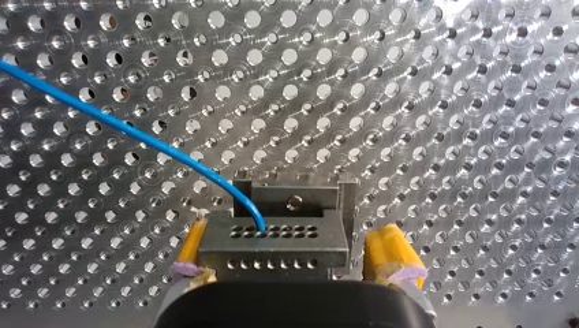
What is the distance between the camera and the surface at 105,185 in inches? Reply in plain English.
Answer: Looks like 10.4 inches.
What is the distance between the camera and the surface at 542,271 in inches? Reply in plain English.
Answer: Looks like 11.4 inches.
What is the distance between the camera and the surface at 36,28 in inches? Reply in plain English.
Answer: Looks like 9.0 inches.
